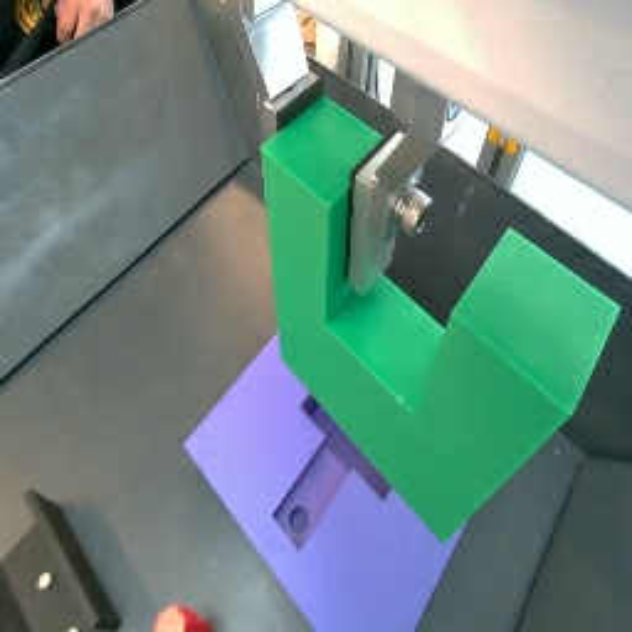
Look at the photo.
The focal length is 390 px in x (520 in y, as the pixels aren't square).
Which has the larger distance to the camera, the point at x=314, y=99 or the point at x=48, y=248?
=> The point at x=48, y=248.
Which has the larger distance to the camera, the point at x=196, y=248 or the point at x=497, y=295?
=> The point at x=196, y=248.
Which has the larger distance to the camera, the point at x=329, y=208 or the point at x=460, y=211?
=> The point at x=460, y=211.
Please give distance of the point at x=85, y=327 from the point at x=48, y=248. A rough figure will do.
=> 3 inches.
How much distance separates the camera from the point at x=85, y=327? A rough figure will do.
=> 19 inches.
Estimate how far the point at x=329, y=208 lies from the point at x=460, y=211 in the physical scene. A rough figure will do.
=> 13 inches.
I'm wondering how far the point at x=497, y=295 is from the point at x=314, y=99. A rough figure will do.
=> 3 inches.
